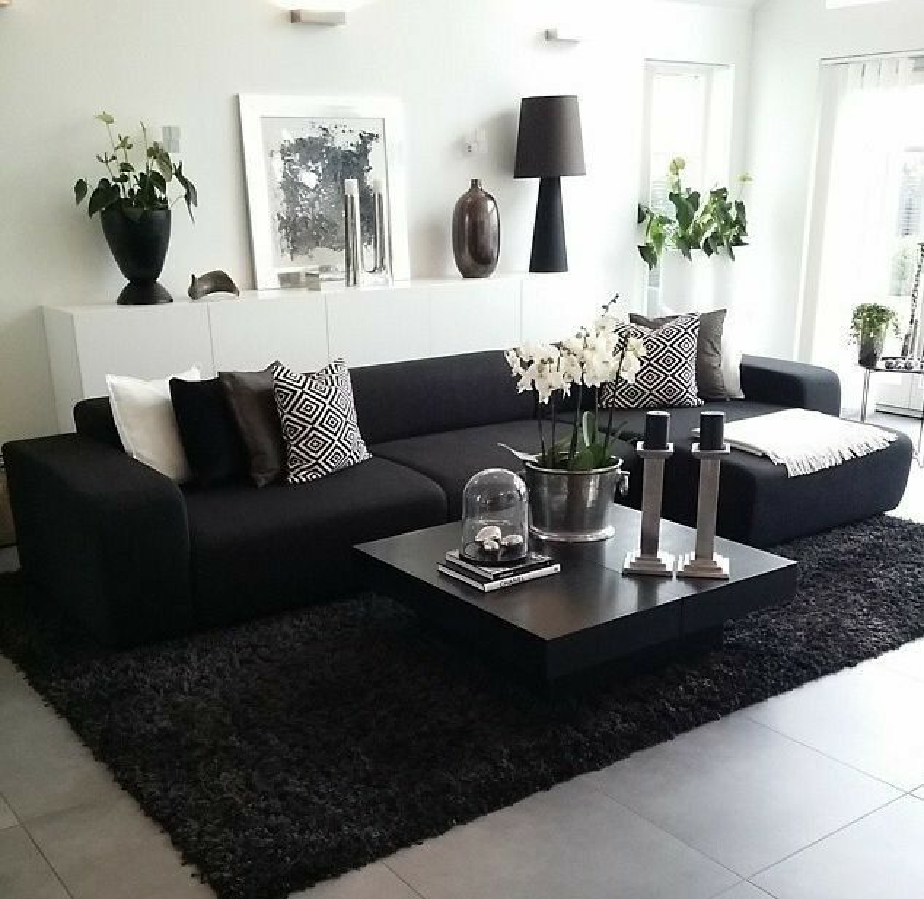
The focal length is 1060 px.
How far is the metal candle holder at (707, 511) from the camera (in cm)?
294.1
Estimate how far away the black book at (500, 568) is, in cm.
296.1
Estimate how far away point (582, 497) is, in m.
3.230
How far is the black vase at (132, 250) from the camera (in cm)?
419.9
